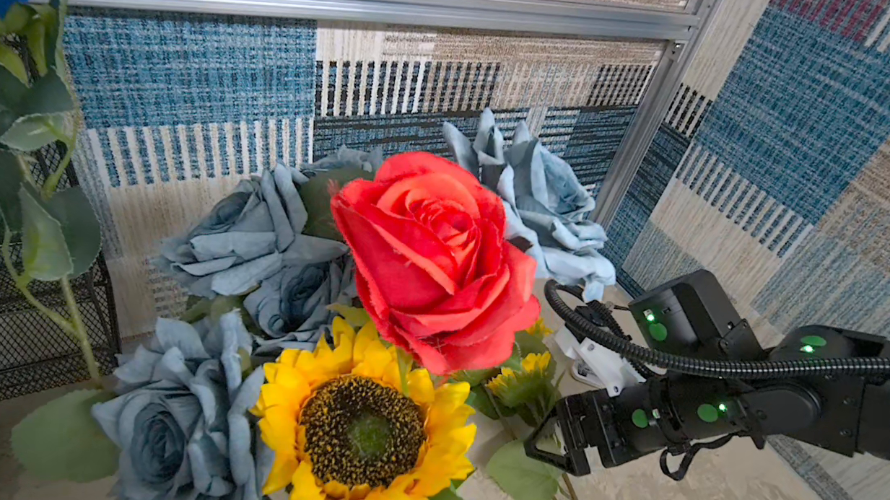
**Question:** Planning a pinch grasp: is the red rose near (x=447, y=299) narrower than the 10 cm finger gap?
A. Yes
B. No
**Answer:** A. Yes

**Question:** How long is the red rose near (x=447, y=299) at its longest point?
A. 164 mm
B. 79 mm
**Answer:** B. 79 mm

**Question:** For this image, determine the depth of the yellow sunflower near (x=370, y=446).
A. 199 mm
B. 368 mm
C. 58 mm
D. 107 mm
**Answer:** A. 199 mm

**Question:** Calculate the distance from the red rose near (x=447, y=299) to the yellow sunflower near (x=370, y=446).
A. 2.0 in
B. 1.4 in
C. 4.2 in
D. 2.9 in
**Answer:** D. 2.9 in

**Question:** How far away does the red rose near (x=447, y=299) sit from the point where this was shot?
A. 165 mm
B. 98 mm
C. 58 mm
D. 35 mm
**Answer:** A. 165 mm

